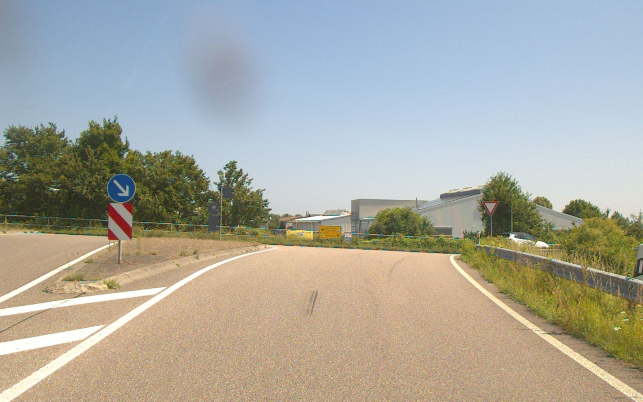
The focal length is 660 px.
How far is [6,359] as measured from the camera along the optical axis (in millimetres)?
6442

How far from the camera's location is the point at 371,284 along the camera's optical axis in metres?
13.2

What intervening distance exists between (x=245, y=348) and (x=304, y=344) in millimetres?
702

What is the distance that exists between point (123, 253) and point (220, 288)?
5.66 meters

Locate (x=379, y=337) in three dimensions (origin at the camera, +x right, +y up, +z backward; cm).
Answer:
(69, -155, -778)

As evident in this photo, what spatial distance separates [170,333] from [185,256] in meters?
9.02

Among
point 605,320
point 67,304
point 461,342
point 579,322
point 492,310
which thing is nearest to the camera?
point 461,342

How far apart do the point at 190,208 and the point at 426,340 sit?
49196mm

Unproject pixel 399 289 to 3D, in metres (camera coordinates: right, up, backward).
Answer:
(1.53, -1.65, -12.75)

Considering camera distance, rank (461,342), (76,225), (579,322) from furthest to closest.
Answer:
(76,225) > (579,322) > (461,342)

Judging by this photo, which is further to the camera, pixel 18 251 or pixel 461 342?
pixel 18 251

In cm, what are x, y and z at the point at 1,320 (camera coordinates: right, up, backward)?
(-403, -144, -838)

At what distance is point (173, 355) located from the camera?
6.75 m

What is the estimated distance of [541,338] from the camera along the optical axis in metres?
8.24

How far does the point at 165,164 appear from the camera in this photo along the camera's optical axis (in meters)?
55.2

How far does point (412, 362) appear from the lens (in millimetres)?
6675

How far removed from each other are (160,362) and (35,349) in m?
1.52

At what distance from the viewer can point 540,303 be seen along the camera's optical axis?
1070 centimetres

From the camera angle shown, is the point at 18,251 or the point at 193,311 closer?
the point at 193,311

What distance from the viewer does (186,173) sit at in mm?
55508

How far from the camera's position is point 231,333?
7919mm

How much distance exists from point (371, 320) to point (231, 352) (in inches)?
106

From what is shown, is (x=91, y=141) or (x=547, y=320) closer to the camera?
(x=547, y=320)
